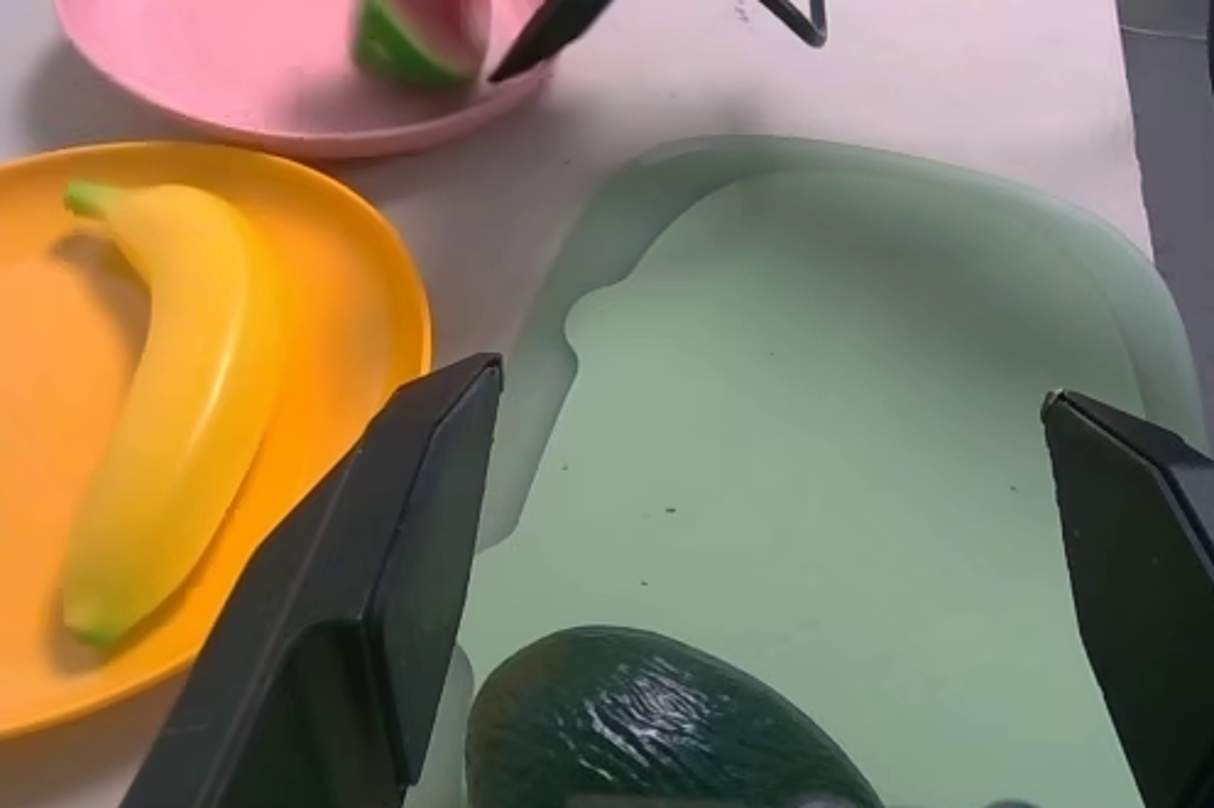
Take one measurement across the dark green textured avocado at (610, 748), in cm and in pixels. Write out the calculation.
Real size ~ 6.3 cm
Edges: (468, 786), (787, 702)
Size in the image = sqrt((787 - 468)**2 + (786 - 702)**2) = 330 px
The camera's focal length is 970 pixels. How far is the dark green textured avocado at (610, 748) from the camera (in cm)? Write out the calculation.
Depth = focal length * real size / size in the image = 970 * 6.3 / 330 = 18.5 cm
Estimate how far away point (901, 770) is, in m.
0.236
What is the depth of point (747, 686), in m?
0.191
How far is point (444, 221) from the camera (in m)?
0.354
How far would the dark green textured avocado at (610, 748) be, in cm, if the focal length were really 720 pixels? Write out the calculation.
Depth = focal length * real size / size in the image = 720 * 6.3 / 330 = 13.7 cm
